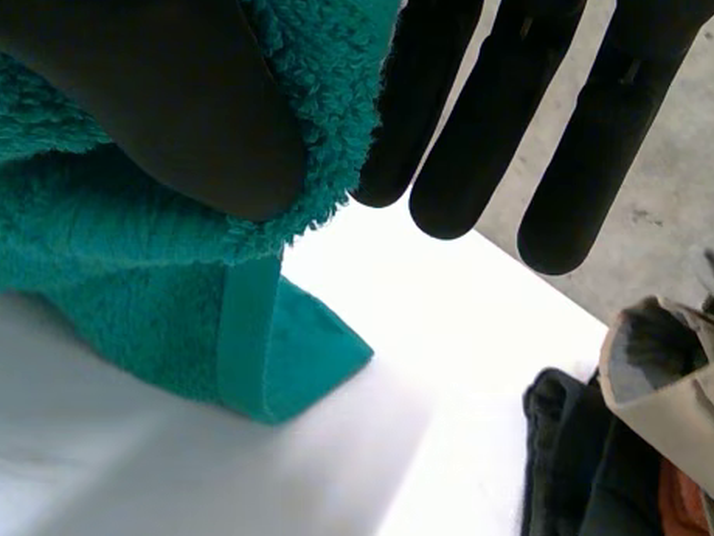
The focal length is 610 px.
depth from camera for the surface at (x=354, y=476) 0.248 metres
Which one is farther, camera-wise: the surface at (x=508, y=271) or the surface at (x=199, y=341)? the surface at (x=508, y=271)
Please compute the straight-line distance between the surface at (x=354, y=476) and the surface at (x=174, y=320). 0.097 metres
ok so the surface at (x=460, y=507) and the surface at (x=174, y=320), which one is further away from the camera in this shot the surface at (x=460, y=507)
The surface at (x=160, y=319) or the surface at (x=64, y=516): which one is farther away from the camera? the surface at (x=160, y=319)
